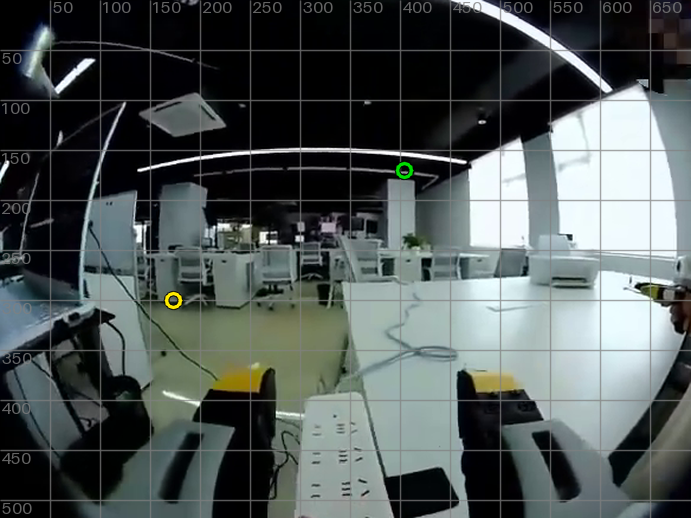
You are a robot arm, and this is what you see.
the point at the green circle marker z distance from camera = 18 feet
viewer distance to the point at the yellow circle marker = 10 feet
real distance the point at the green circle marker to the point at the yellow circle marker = 17 feet
